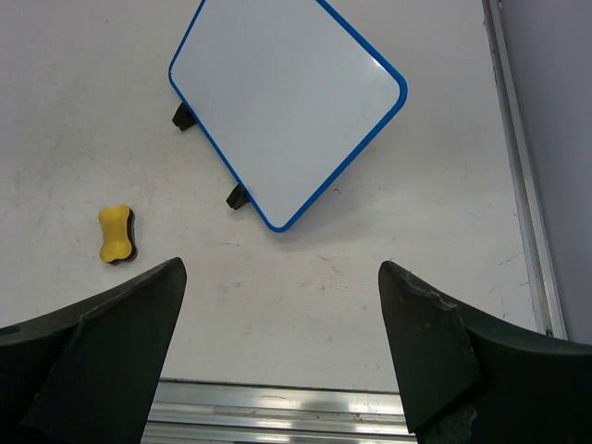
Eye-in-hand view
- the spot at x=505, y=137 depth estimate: 46.0 centimeters
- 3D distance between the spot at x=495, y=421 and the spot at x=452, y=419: 1.7 centimeters
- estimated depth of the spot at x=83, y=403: 8.1 centimeters
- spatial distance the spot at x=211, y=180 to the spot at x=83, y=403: 41.1 centimeters
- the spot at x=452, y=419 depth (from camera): 8.4 centimeters
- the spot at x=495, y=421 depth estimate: 6.9 centimeters
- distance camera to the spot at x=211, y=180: 47.4 centimeters
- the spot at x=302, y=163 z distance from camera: 38.4 centimeters
